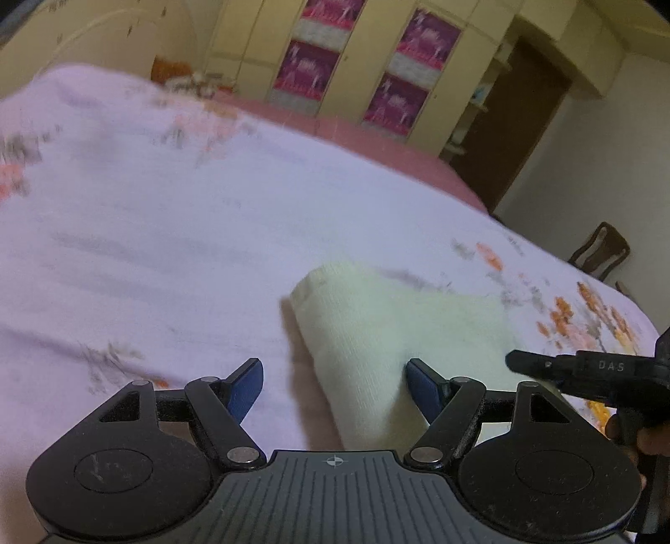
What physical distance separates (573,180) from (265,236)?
131.14 inches

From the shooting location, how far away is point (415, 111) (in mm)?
2211

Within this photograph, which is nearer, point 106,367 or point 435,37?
point 106,367

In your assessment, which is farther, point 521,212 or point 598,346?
point 521,212

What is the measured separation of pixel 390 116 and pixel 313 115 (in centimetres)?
62.4

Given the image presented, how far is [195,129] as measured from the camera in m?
0.30

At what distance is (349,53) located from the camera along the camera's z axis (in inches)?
73.67

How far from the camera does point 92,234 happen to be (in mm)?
168

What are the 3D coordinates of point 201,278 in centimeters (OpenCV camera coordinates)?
(-8.7, -0.5, 18.9)

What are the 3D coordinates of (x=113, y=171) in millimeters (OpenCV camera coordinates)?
(-195, -100, 208)

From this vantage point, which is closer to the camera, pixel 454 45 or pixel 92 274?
pixel 92 274

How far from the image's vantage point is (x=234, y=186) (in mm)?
271

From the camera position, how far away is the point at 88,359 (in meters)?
0.12

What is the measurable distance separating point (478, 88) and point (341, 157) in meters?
2.90

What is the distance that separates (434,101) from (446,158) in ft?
2.86

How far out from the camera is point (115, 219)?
0.608ft

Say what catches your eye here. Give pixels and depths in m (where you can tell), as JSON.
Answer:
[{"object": "flowered bed sheet", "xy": [168, 234], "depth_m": 0.198}, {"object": "cream knit garment", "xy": [390, 335]}, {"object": "purple posters", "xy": [318, 63], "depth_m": 1.924}]

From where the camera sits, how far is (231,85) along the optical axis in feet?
6.22
